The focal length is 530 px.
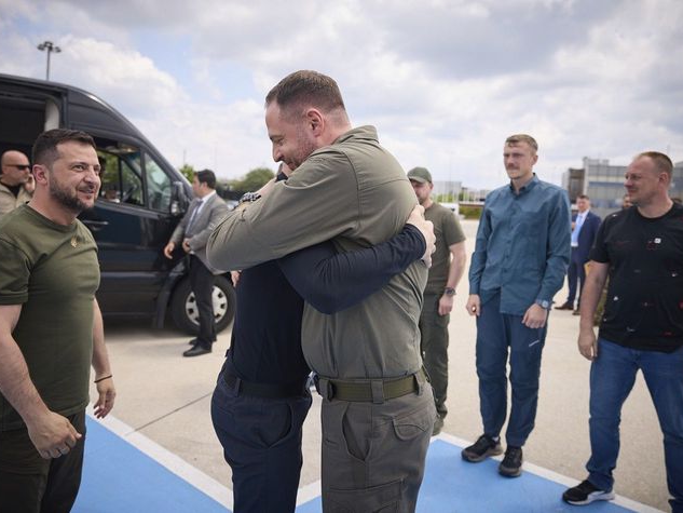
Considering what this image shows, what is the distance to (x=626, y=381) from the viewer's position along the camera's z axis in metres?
3.16

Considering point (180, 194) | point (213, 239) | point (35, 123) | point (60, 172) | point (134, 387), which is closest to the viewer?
point (213, 239)

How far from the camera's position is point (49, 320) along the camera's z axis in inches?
75.9

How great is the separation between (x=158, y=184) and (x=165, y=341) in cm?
192

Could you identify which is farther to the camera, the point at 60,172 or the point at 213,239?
the point at 60,172

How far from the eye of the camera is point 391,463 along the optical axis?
1.58m

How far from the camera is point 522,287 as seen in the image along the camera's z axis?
3493mm

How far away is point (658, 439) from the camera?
413 cm

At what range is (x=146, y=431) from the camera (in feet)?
13.0

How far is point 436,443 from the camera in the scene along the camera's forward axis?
394 centimetres

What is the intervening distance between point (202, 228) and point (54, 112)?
2.06 meters

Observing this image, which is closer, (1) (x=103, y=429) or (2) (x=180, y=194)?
(1) (x=103, y=429)

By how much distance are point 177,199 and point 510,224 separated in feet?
13.7

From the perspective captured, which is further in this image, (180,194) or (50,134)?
(180,194)

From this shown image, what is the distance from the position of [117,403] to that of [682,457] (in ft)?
13.4

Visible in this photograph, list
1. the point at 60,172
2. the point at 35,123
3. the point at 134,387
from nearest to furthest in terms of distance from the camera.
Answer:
the point at 60,172, the point at 134,387, the point at 35,123

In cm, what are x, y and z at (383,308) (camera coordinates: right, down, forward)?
(13, 16, 160)

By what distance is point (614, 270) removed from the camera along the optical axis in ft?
10.8

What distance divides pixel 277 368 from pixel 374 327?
0.39m

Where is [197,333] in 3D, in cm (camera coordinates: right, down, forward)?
(-178, 95, 656)

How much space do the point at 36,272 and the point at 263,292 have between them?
2.79 feet

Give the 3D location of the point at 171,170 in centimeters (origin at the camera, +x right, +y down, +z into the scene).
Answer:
(-207, -105, 641)

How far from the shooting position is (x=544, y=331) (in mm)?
3544
